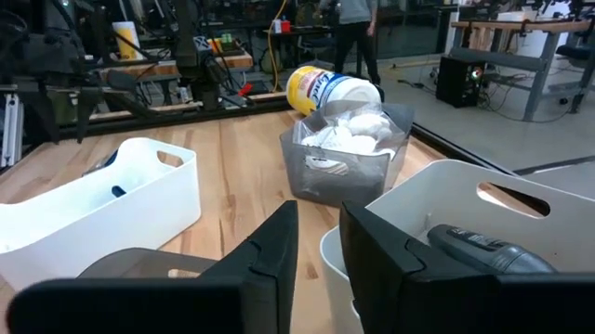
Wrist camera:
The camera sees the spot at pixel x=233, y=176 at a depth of 47 centimeters.
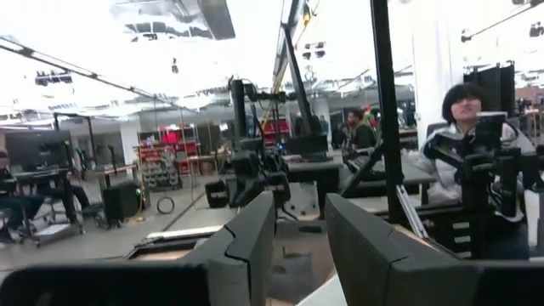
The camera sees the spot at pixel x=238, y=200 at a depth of 52 centimeters.
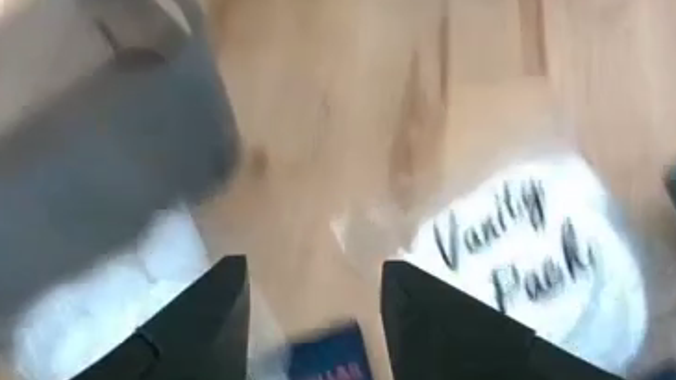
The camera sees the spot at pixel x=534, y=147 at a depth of 26 centimeters.
